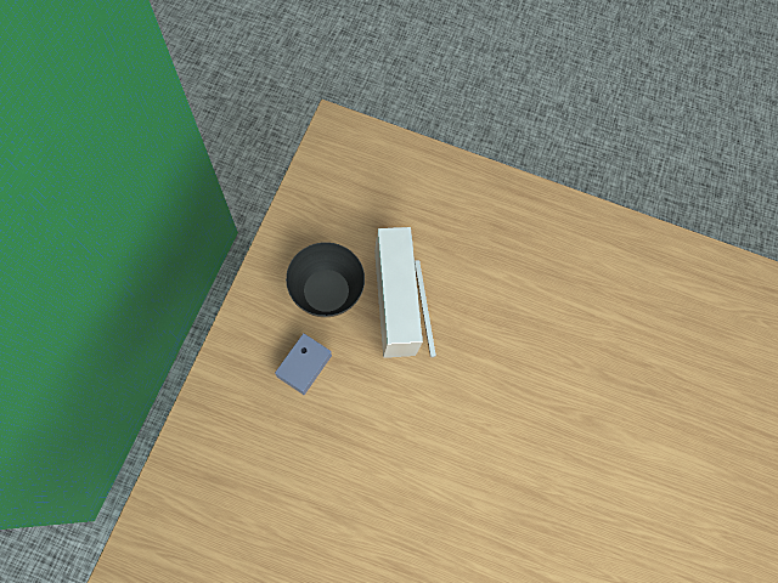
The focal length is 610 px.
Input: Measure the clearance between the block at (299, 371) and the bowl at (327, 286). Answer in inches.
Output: 1.3
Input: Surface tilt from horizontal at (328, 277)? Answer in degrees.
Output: 0
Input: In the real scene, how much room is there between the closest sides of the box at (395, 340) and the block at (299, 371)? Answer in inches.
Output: 3.4
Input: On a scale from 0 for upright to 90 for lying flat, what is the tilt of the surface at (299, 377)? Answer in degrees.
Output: 90
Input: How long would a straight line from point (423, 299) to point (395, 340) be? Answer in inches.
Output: 5.6
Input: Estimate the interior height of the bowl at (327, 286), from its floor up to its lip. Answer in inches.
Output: 2.4
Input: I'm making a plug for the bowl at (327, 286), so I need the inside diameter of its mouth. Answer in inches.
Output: 5.0
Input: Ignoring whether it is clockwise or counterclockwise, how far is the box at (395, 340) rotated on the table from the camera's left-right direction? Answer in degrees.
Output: 85
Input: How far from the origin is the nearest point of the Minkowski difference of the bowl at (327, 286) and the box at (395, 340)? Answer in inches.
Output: 1.0
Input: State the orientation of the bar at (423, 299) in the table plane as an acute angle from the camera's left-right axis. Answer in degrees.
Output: 82
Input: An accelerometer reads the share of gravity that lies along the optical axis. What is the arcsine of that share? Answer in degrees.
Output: 71
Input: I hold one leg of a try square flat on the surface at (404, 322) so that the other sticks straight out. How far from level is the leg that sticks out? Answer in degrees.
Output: 90
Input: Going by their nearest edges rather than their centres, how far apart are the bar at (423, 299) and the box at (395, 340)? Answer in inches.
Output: 0.6
